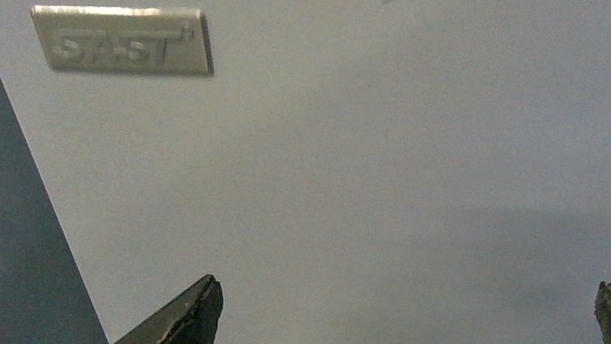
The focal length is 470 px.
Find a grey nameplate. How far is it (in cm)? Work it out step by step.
Location: (122, 39)
Opposite edges: (121, 72), (123, 7)
Size in pixels = √((123 − 121)² + (72 − 7)²) = 65 px
True size ≈ 2.6 cm
Distance from the camera = focal length × true size / size in pixels = 470 × 2.6 / 65 = 18.8 cm
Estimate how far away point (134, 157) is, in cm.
21.5
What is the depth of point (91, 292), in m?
0.260
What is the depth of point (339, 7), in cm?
17.6
